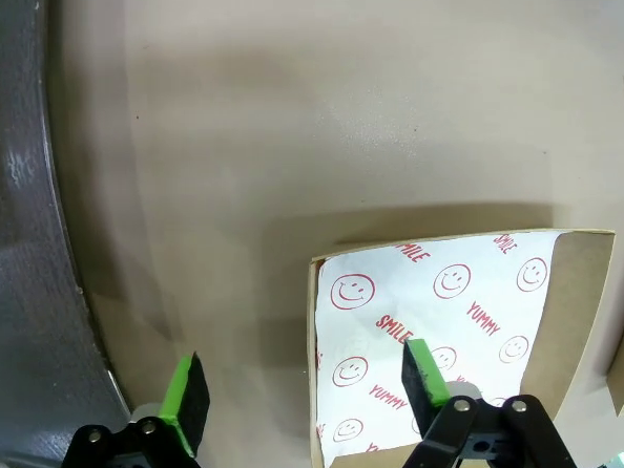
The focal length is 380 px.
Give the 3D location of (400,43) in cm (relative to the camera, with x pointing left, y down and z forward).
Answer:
(-3.4, -7.3, 13.0)

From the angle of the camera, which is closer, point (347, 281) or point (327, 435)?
point (347, 281)

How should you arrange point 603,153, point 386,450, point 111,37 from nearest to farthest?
point 111,37
point 603,153
point 386,450

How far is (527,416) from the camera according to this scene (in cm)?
8.3

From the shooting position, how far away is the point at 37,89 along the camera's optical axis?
11.5 centimetres

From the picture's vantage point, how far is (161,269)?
0.494 ft

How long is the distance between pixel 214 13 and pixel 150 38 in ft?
0.085

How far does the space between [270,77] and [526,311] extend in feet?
0.538

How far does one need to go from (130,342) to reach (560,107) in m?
0.229

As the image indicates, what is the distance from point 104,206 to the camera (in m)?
0.140

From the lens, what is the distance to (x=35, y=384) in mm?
158

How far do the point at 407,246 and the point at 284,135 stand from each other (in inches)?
2.46

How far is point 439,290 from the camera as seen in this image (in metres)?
0.160

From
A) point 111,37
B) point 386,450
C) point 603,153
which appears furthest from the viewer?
point 386,450

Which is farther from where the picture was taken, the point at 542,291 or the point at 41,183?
the point at 542,291

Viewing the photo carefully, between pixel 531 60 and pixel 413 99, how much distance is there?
2.43 inches

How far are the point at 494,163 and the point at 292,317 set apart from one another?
111mm

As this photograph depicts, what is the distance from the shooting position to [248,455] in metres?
0.192

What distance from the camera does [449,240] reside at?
0.475ft

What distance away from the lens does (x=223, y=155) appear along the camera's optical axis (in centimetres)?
13.8

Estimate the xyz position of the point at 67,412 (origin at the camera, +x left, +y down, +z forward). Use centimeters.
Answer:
(13.7, 10.0, 16.6)

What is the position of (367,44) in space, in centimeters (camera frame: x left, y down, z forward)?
(-2.1, -7.1, 13.0)

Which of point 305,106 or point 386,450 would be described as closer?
point 305,106
